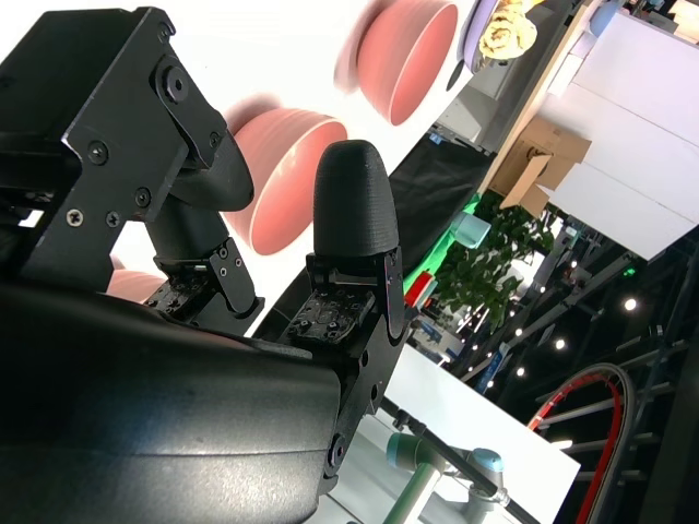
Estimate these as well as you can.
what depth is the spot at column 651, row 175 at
Roughly 2.175 metres from the viewpoint.
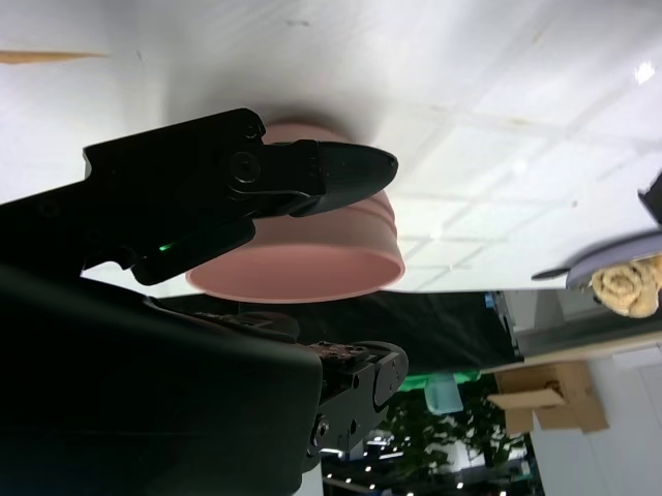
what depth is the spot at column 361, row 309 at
Roughly 0.903 metres from the viewpoint.
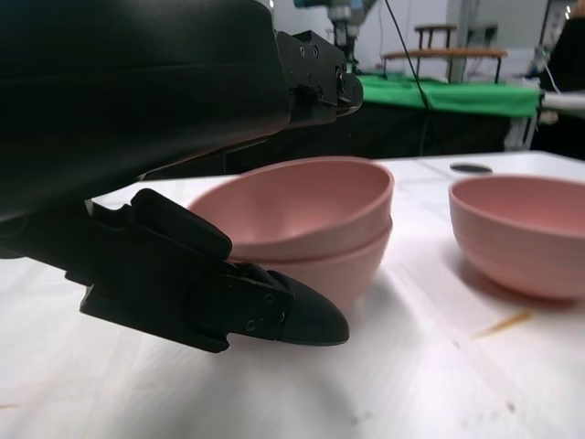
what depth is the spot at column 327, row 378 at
Roughly 0.173 metres from the viewpoint.
